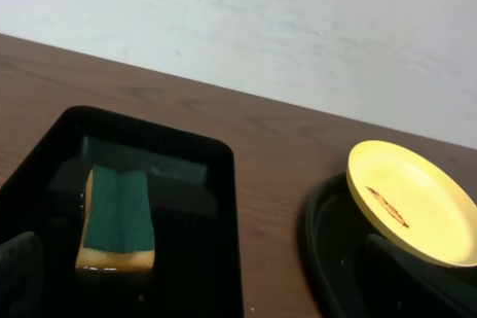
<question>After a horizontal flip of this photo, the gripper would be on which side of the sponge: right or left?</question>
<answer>left</answer>
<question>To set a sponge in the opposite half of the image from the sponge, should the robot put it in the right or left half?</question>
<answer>right</answer>
